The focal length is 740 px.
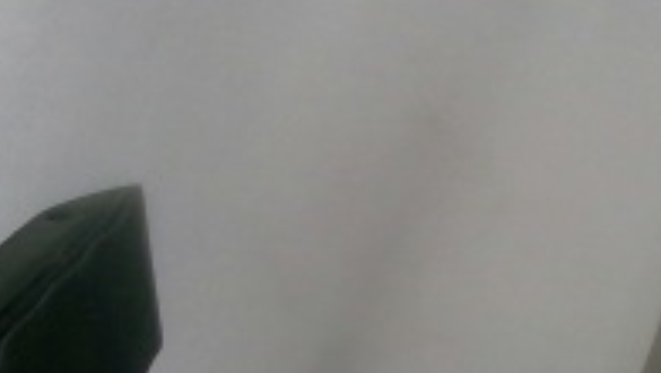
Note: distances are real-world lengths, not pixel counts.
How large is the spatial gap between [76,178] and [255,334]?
2.81 inches

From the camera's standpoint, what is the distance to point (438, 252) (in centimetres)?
22.5

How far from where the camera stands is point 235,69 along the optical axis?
0.224m

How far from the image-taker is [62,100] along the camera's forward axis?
0.227 meters

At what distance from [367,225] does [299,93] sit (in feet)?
0.147

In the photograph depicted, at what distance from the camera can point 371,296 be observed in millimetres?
227

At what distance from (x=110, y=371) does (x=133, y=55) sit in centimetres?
15.5

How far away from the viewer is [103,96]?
226 mm

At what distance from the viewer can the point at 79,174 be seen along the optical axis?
0.747 feet

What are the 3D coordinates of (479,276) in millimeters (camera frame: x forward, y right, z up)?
(225, 47, -28)

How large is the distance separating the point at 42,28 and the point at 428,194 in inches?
4.91

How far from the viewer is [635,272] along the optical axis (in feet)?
0.734

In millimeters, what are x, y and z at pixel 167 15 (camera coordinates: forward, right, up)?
(224, -48, 51)

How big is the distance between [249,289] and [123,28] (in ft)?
0.283

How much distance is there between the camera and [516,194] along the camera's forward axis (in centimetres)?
22.4

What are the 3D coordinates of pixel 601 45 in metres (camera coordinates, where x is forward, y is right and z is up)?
(0.220, 0.084, 0.043)

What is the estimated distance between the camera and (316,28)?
0.223 m
